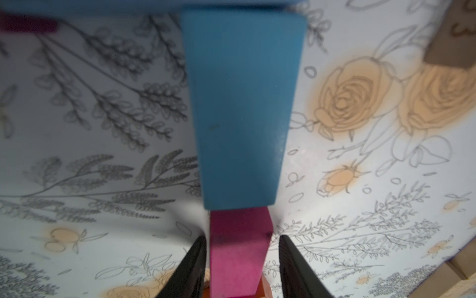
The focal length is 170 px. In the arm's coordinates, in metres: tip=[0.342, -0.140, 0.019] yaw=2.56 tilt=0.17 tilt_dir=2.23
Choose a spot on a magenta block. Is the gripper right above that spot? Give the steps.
Magenta block: at (238, 250)
Where the gripper would land: (240, 242)
Offset right in the picture: about -0.004 m
Offset up in the picture: about 0.014 m, ignoring height (the point only appears below the landing spot because of the viewpoint)
Picture right, in the arm's axes = (cos(yaw), sin(yaw)) = (cos(2.56), sin(2.56)) = (-0.836, 0.549)
Picture up, in the arm's axes = (-sin(yaw), cos(yaw)) = (-0.549, -0.836)
Move = offset right * picture right + offset up * picture up = -0.004 * (-0.836, 0.549) + 0.014 * (-0.549, -0.836) = (-0.004, -0.014) m
Goal = tip + move = (0.342, -0.140) + (-0.004, -0.014) = (0.338, -0.154) m
Distance to move = sqrt((-0.004)^2 + (-0.014)^2) = 0.015 m
Lined up (within 0.02 m)? 0.015 < 0.02, so yes
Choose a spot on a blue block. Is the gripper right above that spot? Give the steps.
Blue block: at (242, 107)
Where the gripper would land: (240, 242)
Offset right in the picture: about -0.001 m
Offset up in the picture: about 0.077 m
Picture right, in the arm's axes = (cos(yaw), sin(yaw)) = (cos(2.56), sin(2.56)) = (-0.836, 0.549)
Picture up, in the arm's axes = (-sin(yaw), cos(yaw)) = (-0.549, -0.836)
Move = offset right * picture right + offset up * picture up = -0.001 * (-0.836, 0.549) + 0.077 * (-0.549, -0.836) = (-0.041, -0.065) m
Goal = tip + move = (0.342, -0.140) + (-0.041, -0.065) = (0.301, -0.205) m
Distance to move = sqrt((-0.041)^2 + (-0.065)^2) = 0.077 m
Lined up (within 0.02 m)? 0.077 >= 0.02, so no
